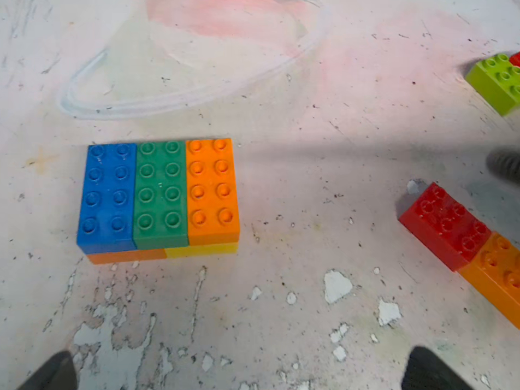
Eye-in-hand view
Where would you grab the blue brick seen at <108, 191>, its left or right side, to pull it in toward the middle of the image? right
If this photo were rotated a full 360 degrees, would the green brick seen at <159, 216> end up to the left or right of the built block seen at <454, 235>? left
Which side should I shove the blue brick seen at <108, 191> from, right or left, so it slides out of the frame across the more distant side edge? left
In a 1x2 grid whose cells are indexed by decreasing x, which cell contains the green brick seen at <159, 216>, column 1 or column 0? column 1
